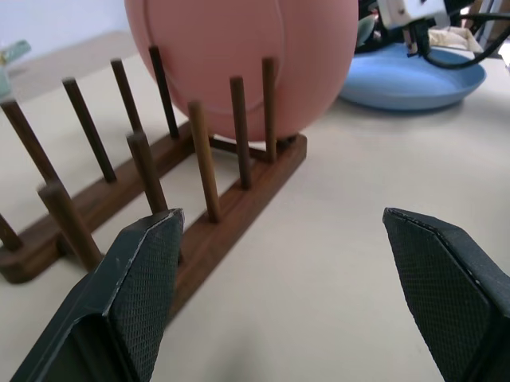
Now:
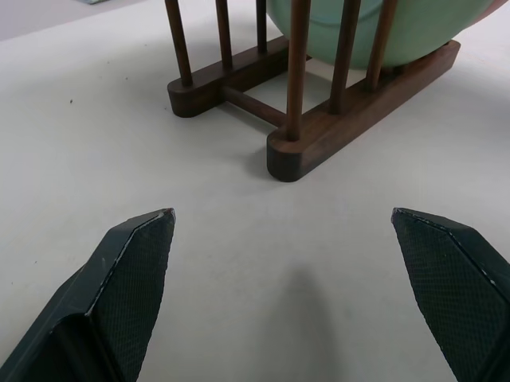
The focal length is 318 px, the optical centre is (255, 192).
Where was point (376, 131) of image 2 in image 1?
[236, 251]
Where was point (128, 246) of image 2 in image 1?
on the gripper
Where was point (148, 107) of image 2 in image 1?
out of view
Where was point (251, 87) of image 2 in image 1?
[112, 215]
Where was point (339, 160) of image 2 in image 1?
[196, 301]
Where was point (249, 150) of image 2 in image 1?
hidden
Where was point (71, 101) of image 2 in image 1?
out of view
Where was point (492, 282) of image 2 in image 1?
on the gripper
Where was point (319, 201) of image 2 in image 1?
[173, 368]
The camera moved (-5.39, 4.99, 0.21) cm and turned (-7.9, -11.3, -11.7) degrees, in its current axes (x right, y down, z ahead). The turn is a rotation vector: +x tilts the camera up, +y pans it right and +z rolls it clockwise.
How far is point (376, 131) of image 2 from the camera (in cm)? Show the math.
Same point in image 1: (236, 251)
Lens distortion: small
Corrected for the turn = (236, 251) rotated by (7.9, 11.3, 11.7) degrees = (291, 208)
Shift in x = 291 - 376 = -85 px
Pixels from centre = 291 - 255 = 36 px
Depth = (focal length · move right - pixels from centre · move ahead) / shift = (318 · (-5.39) - 36 · 0.21) / (-85) = (-1714.02 - 7.56) / (-85) = -1721.58 / (-85) = 20.3 cm
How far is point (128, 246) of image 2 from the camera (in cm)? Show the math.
Same point in image 1: it moves with the camera, so can't triangulate
Estimated depth ≈ 7.1 cm
